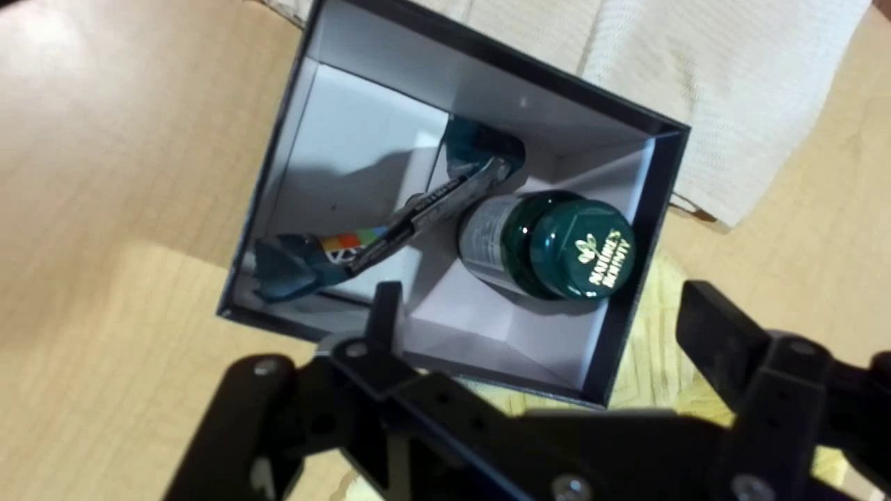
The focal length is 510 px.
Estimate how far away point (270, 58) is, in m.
0.259
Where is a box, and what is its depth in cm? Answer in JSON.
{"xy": [394, 68], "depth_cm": 23.5}
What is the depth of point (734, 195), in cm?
32.8
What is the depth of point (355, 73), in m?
0.261
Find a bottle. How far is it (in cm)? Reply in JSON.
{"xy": [546, 241], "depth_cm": 19.6}
